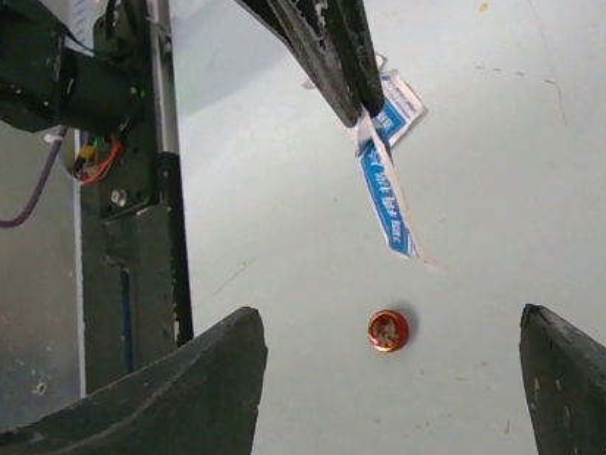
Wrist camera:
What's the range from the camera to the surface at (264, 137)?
481 mm
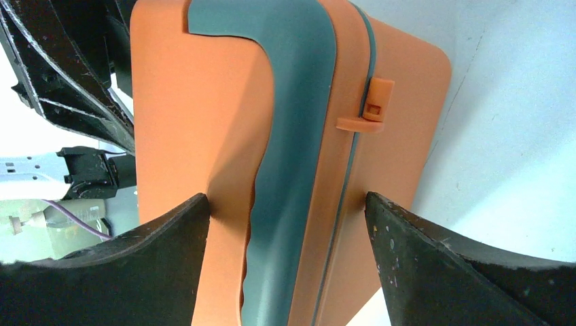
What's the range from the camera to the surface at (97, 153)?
504 mm
